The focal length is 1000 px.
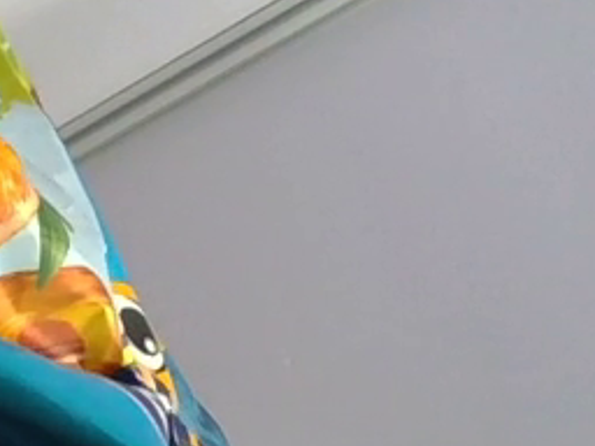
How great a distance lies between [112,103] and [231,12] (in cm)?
12.5

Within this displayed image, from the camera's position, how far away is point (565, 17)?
2.767ft

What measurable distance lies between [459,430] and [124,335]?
2.430ft

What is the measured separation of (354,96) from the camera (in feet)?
2.79

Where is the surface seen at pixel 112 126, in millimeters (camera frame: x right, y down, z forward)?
(-158, -81, 844)

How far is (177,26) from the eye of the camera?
75.1cm

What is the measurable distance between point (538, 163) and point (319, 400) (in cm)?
25.8

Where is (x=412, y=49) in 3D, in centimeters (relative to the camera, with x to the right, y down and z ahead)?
(8.7, -13.7, 84.9)

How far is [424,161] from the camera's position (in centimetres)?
84.9

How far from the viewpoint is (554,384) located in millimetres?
845

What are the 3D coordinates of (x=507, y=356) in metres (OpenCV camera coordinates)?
(0.166, 0.110, 0.846)

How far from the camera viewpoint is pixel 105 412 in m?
0.11

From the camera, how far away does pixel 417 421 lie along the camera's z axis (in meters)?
0.85

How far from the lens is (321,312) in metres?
0.85

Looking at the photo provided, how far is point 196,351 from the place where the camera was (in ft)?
2.81

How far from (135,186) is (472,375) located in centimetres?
32.2
